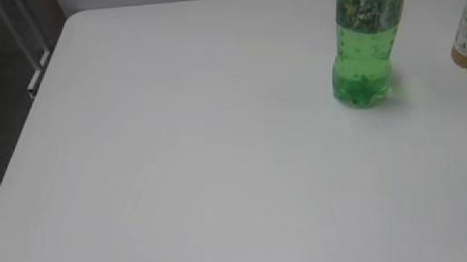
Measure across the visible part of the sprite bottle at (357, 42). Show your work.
Physical size: about 4.9 cm
Endpoints: (337, 41), (392, 44)
Size in pixels = sqrt((392 - 337)^2 + (44 - 41)^2) = 55 px
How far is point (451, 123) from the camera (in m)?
0.45
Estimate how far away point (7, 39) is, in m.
1.73
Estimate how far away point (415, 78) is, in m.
0.49
